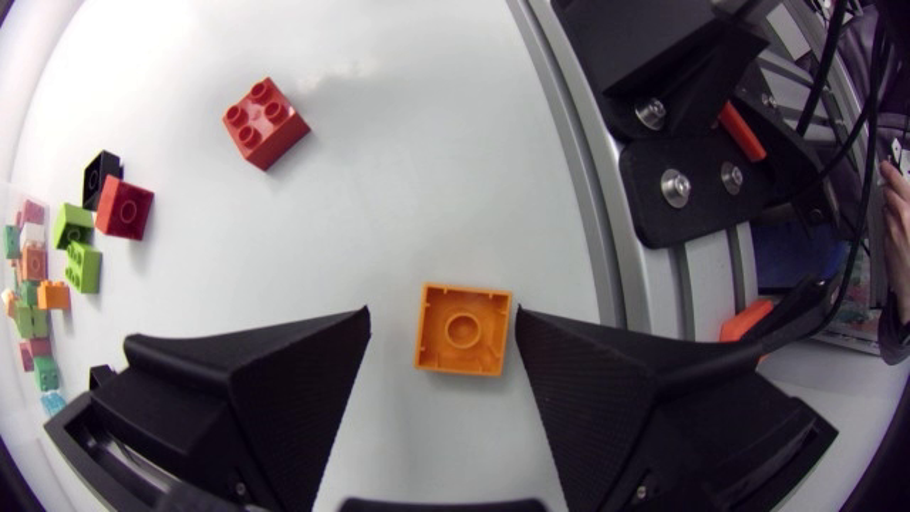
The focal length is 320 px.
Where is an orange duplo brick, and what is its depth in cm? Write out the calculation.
Position in the image: (462, 327)
Endpoints: (418, 324), (506, 335)
Span in the image = √((506 − 418)² + (335 − 324)²) = 89 px
Actual span ≈ 3.2 cm
Distance from the camera = focal length × actual span ÷ span in the image = 320 × 3.2 ÷ 89 = 11.5 cm
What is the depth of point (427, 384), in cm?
12.8
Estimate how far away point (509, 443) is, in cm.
12.5
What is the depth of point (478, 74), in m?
0.148
